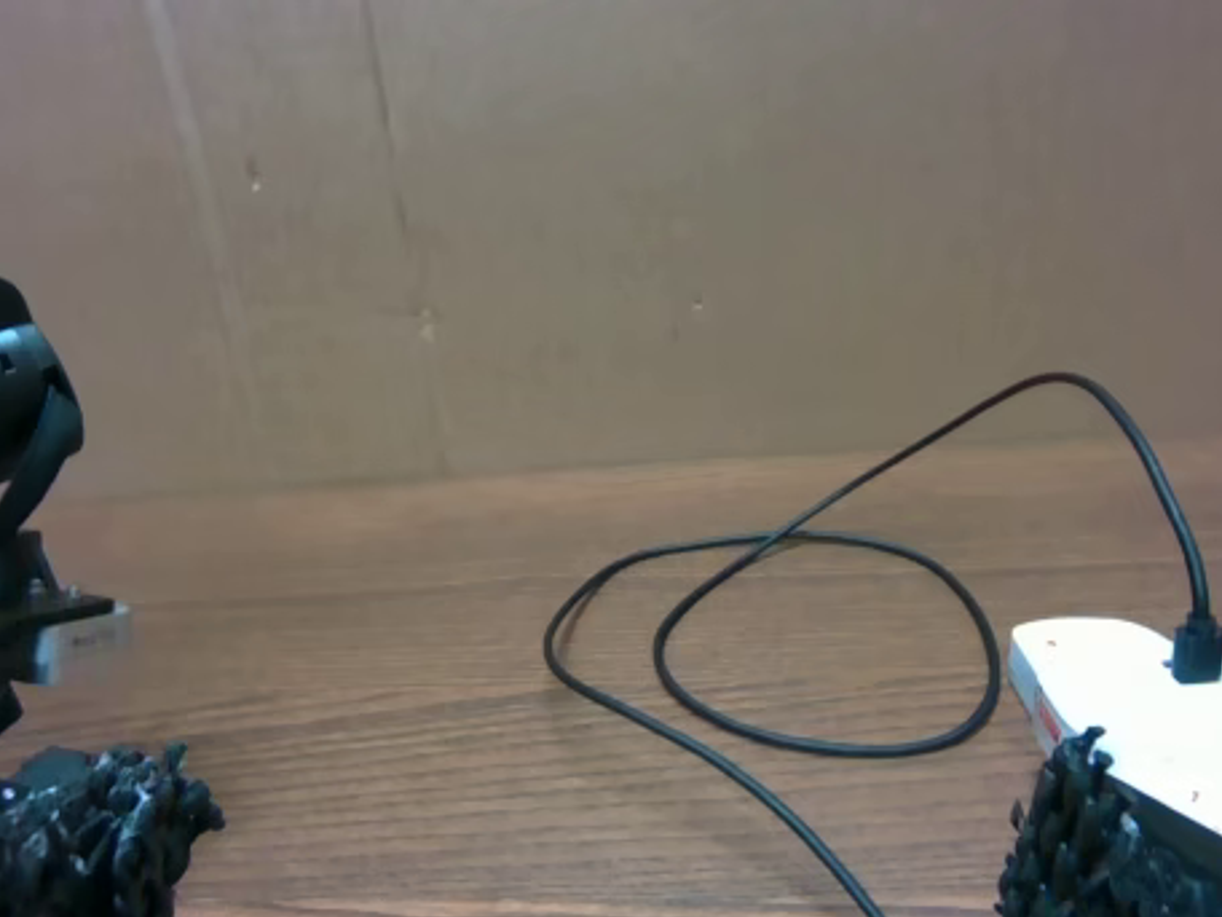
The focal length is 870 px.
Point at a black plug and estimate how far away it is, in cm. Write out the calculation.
Location: (1196, 660)
Opposite edges: (1197, 612), (1197, 682)
Size in pixels = 682 - 612 = 70 px
Actual size ≈ 2.3 cm
Depth = focal length × actual size / size in pixels = 870 × 2.3 / 70 = 28.6 cm
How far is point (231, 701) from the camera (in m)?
0.429
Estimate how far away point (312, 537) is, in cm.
58.3
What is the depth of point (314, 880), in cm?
32.2
